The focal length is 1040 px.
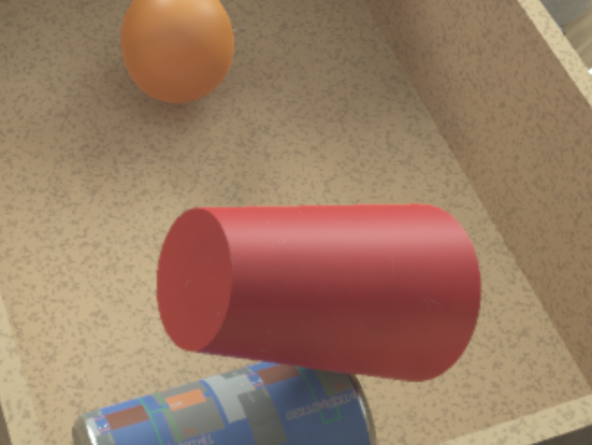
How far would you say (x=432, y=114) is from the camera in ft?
2.059

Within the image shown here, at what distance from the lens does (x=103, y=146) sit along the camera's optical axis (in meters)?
0.579

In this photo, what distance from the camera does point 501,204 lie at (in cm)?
58.0

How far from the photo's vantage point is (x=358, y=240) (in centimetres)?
40.3

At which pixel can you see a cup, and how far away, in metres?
(322, 287), 0.387 metres

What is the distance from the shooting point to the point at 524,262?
22.51 inches

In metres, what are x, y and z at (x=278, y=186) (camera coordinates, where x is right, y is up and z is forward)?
(-0.010, 0.020, 0.583)

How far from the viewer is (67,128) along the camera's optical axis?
58.3 cm

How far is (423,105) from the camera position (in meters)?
0.634

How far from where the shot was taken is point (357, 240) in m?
0.403
